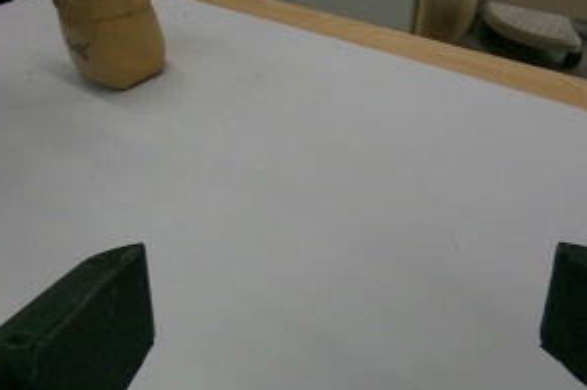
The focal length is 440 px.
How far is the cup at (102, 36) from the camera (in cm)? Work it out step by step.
Physical size ≈ 7.3 cm
Endpoints: (67, 47), (157, 21)
Size in pixels = √((157 − 67)² + (47 − 21)²) = 94 px
Distance from the camera = focal length × physical size / size in pixels = 440 × 7.3 / 94 = 34.2 cm
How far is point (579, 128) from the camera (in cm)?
32.2
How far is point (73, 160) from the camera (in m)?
0.303
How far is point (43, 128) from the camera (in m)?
0.332
